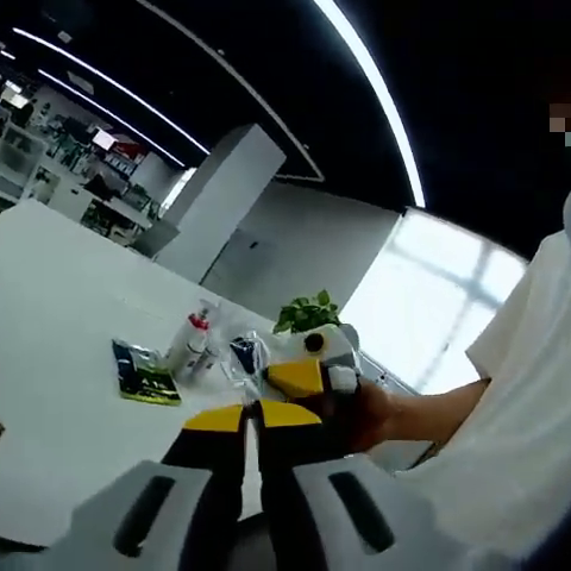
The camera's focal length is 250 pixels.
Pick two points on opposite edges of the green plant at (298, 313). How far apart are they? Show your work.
Physical size ≈ 31.6 cm
Opposite edges: (278, 317), (337, 306)
Apparent size = √((337 − 278)² + (317 − 306)²) = 60 px
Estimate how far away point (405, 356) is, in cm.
203.7
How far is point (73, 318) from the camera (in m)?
0.398
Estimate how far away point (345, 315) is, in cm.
258.6
